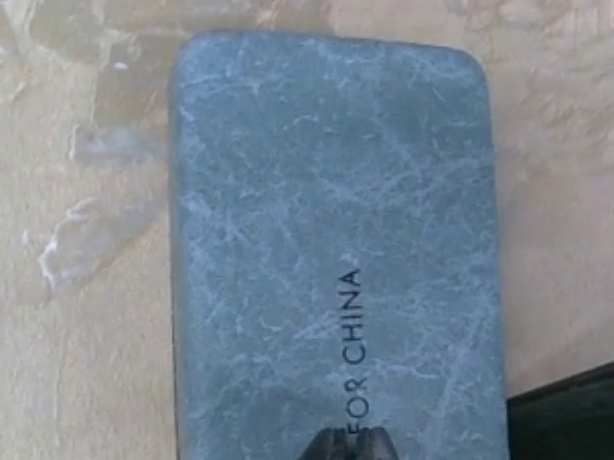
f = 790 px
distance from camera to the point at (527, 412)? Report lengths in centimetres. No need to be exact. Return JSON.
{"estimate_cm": 17}
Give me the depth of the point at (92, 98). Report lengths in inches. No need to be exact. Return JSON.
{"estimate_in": 7}
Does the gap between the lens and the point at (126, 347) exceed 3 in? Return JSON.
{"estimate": true}
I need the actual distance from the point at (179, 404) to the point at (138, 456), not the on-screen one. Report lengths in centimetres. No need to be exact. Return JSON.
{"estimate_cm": 3}
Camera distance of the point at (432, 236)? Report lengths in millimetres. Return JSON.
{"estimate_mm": 161}
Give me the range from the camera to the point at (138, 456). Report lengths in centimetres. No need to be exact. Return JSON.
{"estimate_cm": 17}
